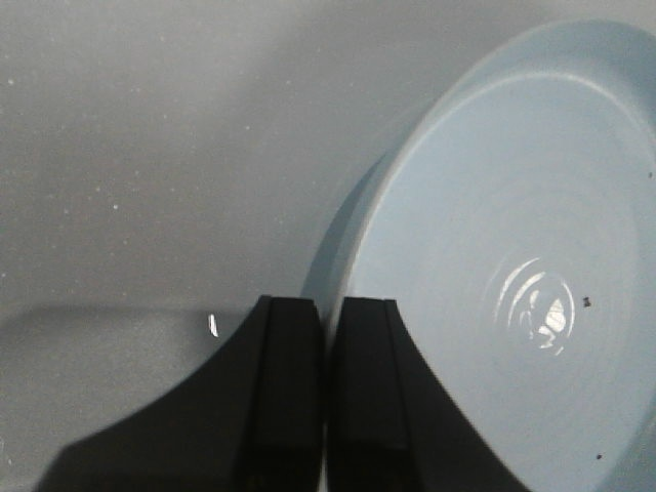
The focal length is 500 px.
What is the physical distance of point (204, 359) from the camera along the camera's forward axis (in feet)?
0.468

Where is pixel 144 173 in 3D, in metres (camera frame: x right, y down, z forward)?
(-0.046, -0.012, 0.125)

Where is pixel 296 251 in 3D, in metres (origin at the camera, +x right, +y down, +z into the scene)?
(-0.010, 0.008, 0.149)

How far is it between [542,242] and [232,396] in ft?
0.418

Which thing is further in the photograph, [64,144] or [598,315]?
[598,315]

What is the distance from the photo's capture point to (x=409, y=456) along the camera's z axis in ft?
0.229

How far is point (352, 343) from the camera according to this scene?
95 millimetres

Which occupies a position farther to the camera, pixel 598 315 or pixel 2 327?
pixel 598 315

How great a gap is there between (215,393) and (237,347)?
14mm

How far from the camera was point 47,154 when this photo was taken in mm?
115

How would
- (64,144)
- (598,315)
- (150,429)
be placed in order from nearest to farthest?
(150,429), (64,144), (598,315)

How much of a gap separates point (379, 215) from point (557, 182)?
0.223 ft

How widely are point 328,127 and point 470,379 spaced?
0.298 ft

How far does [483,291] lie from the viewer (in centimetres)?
16.0

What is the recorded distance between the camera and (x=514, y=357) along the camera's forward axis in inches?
6.61

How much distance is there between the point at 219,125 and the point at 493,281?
97 mm

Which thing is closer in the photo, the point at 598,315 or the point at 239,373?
the point at 239,373

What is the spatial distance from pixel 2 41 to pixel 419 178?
0.349ft

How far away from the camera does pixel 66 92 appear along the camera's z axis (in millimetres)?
114

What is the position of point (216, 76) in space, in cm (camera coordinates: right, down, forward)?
(-2.9, -3.8, 12.9)

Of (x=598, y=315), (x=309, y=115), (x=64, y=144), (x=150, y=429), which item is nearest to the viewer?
(x=150, y=429)

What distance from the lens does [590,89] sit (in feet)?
0.554

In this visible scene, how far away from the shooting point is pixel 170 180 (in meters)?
0.129
